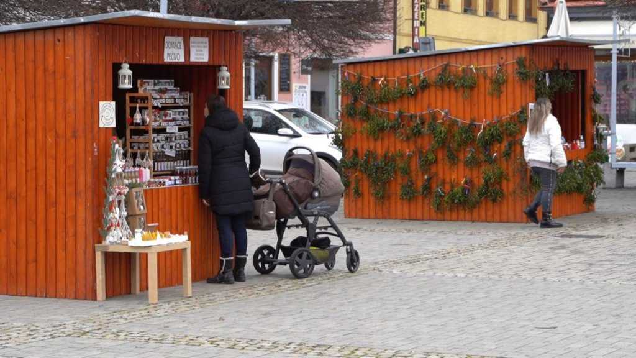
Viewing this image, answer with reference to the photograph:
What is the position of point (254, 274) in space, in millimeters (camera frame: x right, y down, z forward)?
(-624, 943, 13203)

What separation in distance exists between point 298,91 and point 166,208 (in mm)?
30778

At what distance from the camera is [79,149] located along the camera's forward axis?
1120 cm

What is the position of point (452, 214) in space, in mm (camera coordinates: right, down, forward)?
(1885, 501, 18703)

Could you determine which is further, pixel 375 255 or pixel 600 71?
pixel 600 71

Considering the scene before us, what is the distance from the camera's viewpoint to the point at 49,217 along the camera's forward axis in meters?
11.4

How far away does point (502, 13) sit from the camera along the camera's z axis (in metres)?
54.5

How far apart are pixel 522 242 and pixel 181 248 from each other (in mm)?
5687

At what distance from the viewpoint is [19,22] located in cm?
2669

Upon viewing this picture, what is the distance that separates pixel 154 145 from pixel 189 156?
0.52 meters

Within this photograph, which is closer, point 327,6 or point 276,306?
point 276,306

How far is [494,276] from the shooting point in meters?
12.7

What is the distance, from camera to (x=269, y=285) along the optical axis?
40.2 ft

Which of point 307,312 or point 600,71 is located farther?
point 600,71

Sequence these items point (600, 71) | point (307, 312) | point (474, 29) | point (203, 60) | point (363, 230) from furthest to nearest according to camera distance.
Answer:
point (474, 29), point (600, 71), point (363, 230), point (203, 60), point (307, 312)

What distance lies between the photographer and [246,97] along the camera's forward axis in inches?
1693

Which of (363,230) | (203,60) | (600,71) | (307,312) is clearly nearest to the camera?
(307,312)

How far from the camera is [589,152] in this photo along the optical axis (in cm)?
1973

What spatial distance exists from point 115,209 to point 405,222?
26.7 ft

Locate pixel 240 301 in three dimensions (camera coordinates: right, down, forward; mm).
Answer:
(-657, 1029, 11250)

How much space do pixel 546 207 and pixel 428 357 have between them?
9146mm

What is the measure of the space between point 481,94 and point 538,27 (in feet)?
132

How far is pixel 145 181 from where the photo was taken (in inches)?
462
